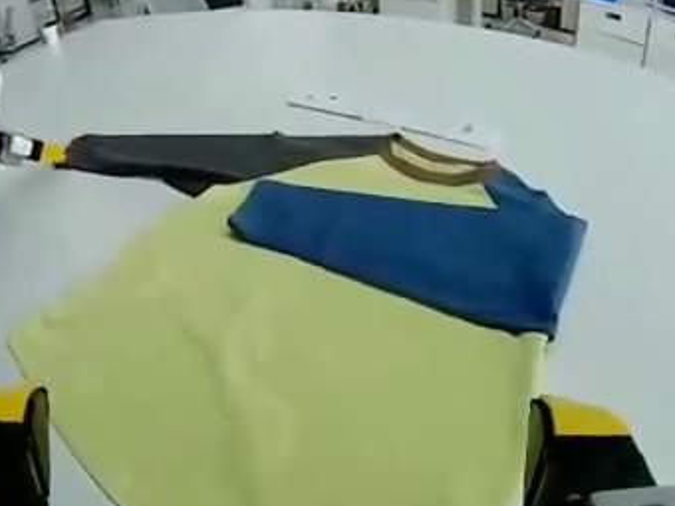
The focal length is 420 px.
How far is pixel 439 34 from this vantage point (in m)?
0.839

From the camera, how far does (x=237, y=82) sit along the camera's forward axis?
25.77 inches

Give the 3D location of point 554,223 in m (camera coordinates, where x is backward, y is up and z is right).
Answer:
(-0.345, 0.021, 0.199)

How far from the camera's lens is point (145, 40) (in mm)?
1003

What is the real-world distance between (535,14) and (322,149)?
13.971 ft

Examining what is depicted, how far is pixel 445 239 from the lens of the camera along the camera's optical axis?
13.45 inches

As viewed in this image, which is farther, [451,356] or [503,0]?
[503,0]

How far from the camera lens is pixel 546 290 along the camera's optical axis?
290 mm

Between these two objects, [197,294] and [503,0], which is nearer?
[197,294]

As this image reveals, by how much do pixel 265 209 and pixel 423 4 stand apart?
2.122 m

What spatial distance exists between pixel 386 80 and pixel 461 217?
1.167ft

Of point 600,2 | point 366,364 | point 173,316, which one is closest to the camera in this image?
point 366,364

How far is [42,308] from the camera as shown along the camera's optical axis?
0.294 metres

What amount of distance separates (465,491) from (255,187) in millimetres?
321

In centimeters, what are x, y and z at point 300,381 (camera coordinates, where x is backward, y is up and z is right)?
(-25.6, -8.2, -2.2)

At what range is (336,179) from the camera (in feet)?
1.355

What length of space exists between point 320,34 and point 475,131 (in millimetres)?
547

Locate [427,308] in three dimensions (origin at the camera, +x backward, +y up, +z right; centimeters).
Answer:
(-29.5, -4.1, 6.5)

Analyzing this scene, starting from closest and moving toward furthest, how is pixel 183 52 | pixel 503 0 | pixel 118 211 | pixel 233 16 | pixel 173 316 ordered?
pixel 173 316 → pixel 118 211 → pixel 183 52 → pixel 233 16 → pixel 503 0

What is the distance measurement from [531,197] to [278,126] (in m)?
0.321

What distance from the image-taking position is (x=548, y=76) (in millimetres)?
641

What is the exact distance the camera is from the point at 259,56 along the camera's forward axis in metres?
0.762

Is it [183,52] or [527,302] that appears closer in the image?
[527,302]
